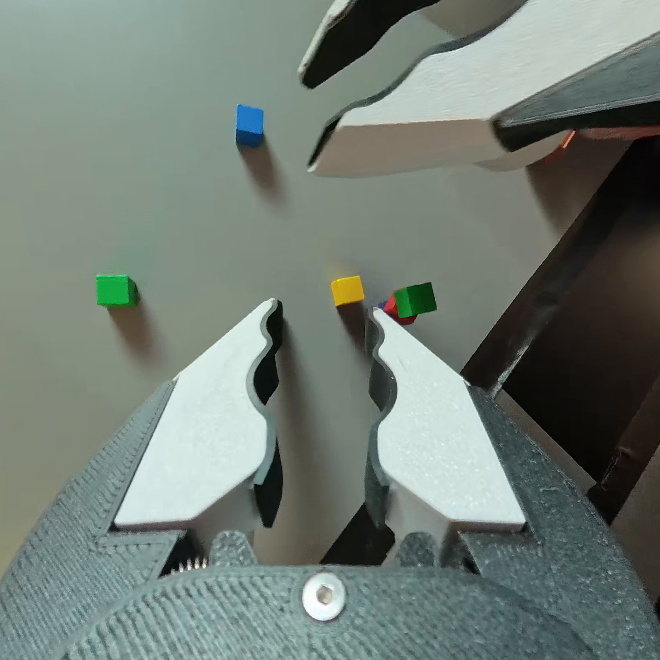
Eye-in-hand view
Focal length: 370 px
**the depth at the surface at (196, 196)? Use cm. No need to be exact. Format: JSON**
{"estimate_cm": 15}

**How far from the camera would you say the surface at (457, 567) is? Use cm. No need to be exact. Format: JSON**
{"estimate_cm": 6}

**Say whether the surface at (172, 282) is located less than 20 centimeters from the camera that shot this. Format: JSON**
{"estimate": true}

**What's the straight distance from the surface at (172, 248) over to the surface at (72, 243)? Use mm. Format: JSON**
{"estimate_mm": 34}

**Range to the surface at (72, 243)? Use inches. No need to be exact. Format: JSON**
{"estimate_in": 5}

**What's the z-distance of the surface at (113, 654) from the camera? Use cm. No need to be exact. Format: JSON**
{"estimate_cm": 4}

